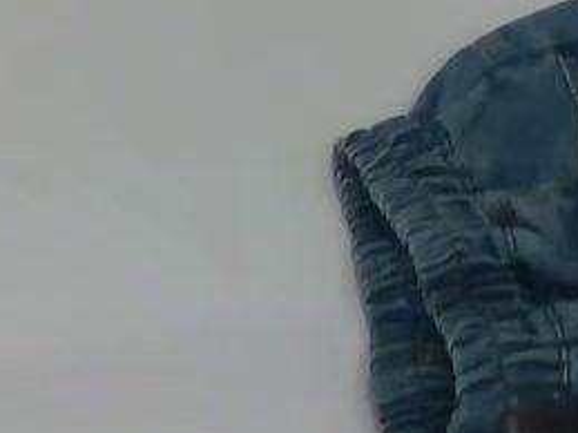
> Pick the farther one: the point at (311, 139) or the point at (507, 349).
Probably the point at (311, 139).
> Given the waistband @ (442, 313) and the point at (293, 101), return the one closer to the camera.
the waistband @ (442, 313)
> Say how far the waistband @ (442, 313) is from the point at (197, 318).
Roughly 3.8 inches.
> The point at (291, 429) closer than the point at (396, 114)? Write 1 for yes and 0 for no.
1
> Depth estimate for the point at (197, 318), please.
21.5 inches, roughly.
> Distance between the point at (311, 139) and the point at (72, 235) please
Straight line: 4.4 inches.
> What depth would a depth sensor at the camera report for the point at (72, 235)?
22.6 inches from the camera.
